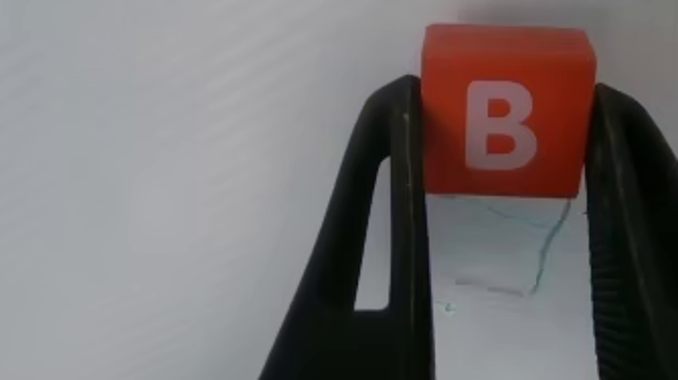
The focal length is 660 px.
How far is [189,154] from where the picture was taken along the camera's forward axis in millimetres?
179

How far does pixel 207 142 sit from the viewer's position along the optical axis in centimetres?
17.6

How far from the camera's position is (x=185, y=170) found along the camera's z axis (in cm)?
18.2

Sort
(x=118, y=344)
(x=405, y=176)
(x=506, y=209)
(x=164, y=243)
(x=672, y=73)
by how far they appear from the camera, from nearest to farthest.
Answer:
(x=405, y=176)
(x=672, y=73)
(x=506, y=209)
(x=164, y=243)
(x=118, y=344)

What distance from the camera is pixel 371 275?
0.631 feet

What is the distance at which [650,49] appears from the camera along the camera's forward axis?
0.143 metres

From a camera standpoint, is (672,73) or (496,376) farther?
(496,376)

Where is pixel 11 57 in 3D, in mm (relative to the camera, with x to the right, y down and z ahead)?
(-79, -33, 171)

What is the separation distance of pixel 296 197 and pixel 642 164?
103mm

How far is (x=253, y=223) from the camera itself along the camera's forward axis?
0.619 feet

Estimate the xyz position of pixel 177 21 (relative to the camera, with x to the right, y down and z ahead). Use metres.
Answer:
(-0.037, -0.040, 0.159)

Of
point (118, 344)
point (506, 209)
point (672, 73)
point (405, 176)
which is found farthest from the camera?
point (118, 344)

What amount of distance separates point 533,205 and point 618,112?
0.071m

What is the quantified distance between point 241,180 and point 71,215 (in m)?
0.051

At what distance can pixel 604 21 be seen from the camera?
5.58 inches

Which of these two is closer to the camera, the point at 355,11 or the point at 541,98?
the point at 541,98

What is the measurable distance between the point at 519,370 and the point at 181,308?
0.106 m

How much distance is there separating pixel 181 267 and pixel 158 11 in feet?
0.254

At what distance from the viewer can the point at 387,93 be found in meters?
0.118

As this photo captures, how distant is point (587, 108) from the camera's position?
107 mm

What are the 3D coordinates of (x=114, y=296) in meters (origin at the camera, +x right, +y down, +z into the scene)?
(-0.065, 0.031, 0.211)

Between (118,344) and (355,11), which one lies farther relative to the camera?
(118,344)

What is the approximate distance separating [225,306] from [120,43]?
84mm
